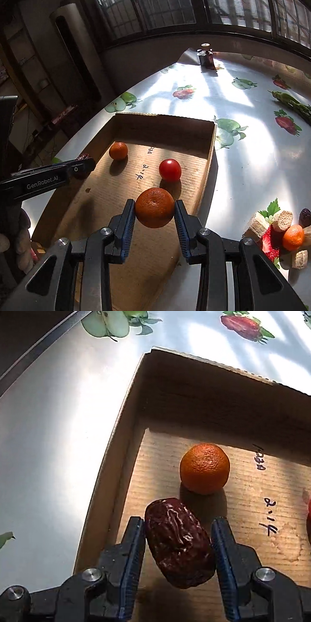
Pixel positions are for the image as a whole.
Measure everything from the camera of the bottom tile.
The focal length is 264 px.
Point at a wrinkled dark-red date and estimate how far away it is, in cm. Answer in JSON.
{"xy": [178, 549], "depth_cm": 9.6}
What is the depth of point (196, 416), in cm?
20.0
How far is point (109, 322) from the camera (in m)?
0.219
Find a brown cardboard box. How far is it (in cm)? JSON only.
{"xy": [270, 527], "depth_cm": 16.7}
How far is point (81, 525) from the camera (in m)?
0.144
